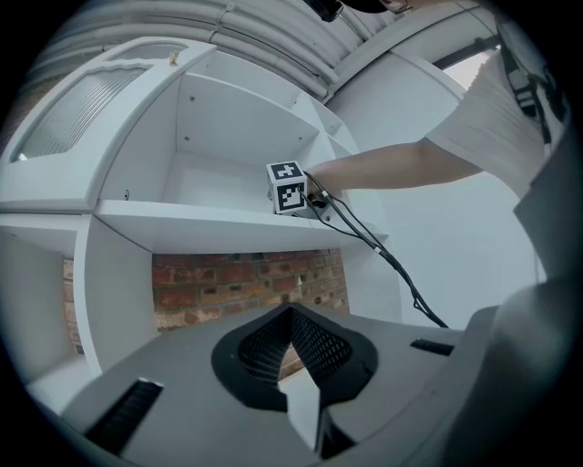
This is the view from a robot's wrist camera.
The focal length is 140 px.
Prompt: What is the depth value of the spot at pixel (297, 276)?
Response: about 561 mm

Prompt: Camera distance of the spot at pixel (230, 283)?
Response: about 401 mm

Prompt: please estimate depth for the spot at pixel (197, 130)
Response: about 284 mm

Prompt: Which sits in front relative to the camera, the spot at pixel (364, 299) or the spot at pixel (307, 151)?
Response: the spot at pixel (307, 151)

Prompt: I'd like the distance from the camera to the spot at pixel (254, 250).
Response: about 371 mm

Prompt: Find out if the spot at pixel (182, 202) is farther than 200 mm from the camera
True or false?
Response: true

